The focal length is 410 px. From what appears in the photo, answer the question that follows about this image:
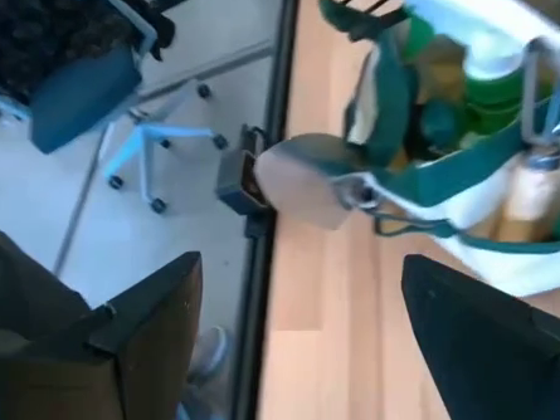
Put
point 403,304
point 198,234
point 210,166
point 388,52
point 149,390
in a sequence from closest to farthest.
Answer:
point 149,390
point 388,52
point 403,304
point 198,234
point 210,166

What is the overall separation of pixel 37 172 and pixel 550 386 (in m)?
2.92

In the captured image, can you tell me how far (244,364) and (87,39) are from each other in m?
1.61

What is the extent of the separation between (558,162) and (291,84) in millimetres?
331

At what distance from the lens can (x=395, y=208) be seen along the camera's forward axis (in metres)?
0.21

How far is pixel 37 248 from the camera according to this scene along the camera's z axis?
2121mm

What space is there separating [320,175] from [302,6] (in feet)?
1.29

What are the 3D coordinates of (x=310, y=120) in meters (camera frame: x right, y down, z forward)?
(0.030, -0.092, 0.415)

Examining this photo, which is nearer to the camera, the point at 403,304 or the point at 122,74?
the point at 403,304

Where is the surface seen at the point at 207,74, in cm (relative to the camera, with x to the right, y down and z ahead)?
(-37.2, -68.7, 205.0)

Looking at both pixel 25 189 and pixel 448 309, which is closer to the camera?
pixel 448 309

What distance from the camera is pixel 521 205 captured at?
7.08 inches

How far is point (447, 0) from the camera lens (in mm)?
193

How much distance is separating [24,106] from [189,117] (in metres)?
0.69

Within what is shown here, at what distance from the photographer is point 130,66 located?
1385 mm

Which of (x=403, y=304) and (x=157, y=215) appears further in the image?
(x=157, y=215)

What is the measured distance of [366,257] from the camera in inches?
12.54

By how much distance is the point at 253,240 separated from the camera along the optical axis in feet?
1.22

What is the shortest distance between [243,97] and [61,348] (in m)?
1.87

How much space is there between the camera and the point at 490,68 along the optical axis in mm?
201

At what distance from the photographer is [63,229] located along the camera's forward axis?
6.797ft

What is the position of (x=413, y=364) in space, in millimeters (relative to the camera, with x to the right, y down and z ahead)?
(87, 100, 270)

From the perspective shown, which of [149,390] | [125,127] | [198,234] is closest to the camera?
[149,390]
